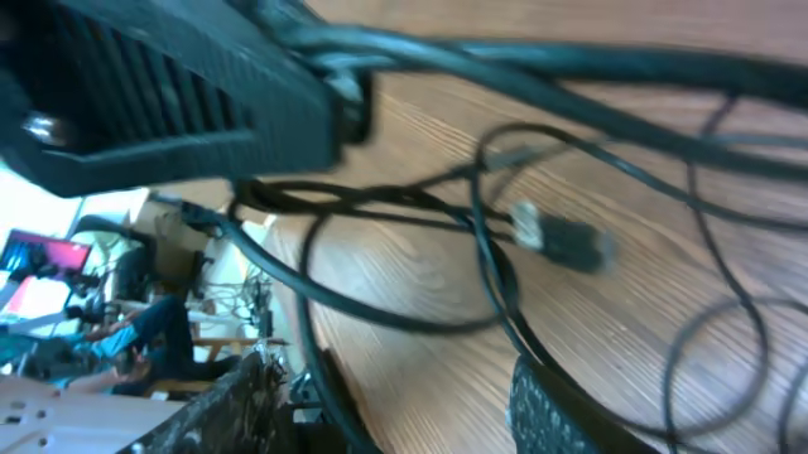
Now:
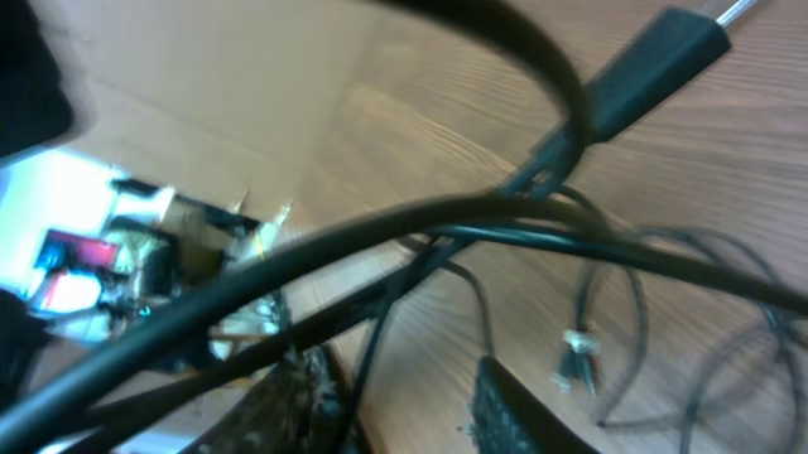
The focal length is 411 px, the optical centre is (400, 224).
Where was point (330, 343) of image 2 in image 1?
[329, 350]
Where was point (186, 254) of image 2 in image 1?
[160, 255]
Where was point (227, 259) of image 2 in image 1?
[203, 260]
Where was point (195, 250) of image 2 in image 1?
[169, 251]
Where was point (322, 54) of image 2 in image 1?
hidden
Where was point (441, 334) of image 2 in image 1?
[454, 338]
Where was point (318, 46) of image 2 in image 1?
hidden
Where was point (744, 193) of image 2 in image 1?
[779, 197]
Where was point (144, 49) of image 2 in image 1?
hidden
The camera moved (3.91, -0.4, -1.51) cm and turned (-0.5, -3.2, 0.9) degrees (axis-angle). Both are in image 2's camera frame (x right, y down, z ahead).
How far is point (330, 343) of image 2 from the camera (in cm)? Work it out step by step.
In image 1: (329, 350)
Lens distortion: small
With the camera's turn undone = (329, 350) rotated by (0.5, 3.2, -0.9) degrees = (355, 346)
Disparity in x = 355 - 330 = 25 px
Pixels from centre = 355 - 400 = -45 px
Depth = (focal length * move right - pixels from centre * move ahead) / disparity = (411 * 3.91 - (-45) * (-1.51)) / 25 = (1607.01 - 67.95) / 25 = 1539.06 / 25 = 61.6 cm
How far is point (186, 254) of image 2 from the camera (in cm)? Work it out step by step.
In image 1: (160, 255)
Lens distortion: small
With the camera's turn undone = (160, 255) rotated by (0.5, 3.2, -0.9) degrees = (190, 254)
Disparity in x = 190 - 186 = 4 px, too small to triangulate
Depth by eye ≈ 350.3 cm
